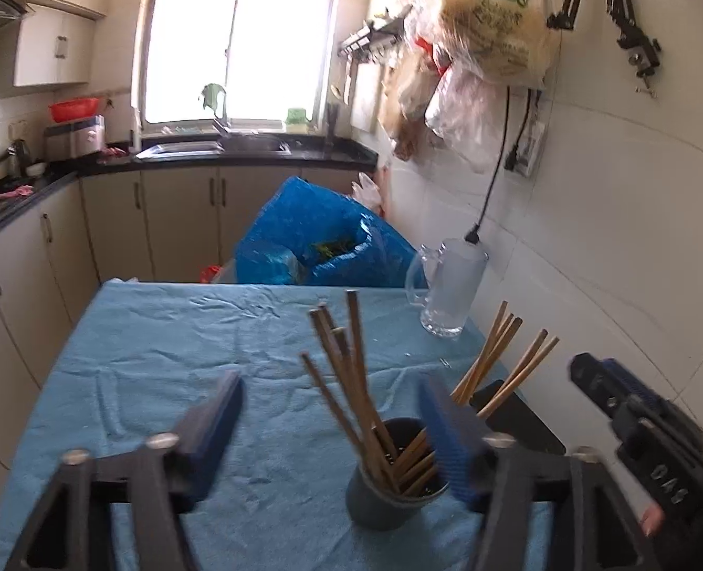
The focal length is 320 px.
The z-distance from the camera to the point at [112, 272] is 4.5 feet.
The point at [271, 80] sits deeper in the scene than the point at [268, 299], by 3.5 feet.
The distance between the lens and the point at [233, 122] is 5.6 feet.
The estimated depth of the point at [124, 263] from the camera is 4.5 feet.
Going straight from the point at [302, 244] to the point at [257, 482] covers 2.1 feet.
